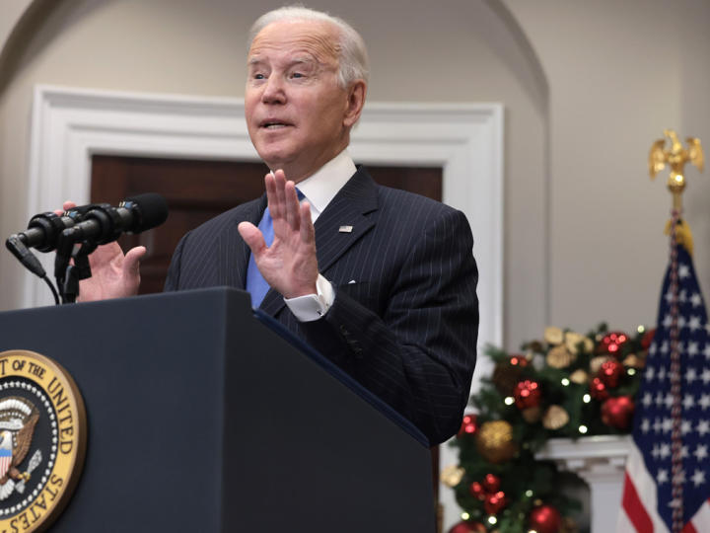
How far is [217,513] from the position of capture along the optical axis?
2185mm

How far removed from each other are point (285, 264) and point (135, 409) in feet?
1.84

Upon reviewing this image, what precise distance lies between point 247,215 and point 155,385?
188cm

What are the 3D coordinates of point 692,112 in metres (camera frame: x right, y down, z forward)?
(1.35, -0.62, 9.57)

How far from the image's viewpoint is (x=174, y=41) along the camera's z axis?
9.88 m

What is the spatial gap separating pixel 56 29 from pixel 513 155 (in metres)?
1.94

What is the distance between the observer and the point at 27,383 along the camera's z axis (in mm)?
2463

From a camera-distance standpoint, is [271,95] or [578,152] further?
[578,152]

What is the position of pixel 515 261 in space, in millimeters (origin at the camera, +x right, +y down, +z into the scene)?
(648, -22, 9702)

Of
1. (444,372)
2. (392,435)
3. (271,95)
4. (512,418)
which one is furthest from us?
(512,418)

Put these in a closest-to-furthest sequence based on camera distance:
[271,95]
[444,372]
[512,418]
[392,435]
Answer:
[392,435]
[444,372]
[271,95]
[512,418]

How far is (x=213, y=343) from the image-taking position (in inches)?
90.6

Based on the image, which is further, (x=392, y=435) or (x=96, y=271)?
(x=96, y=271)

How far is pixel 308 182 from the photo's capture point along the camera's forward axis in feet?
13.1

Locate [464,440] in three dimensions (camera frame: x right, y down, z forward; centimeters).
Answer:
(41, 64, 884)

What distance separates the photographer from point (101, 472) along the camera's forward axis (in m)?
2.35

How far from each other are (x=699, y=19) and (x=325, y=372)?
24.2 feet

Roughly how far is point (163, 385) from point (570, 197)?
23.9 feet

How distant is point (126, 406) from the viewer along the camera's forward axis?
2.36 metres

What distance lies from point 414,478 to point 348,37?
157 cm

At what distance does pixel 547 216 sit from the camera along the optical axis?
31.7 feet

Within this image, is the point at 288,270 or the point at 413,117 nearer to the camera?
the point at 288,270

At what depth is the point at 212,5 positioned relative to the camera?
10006 millimetres
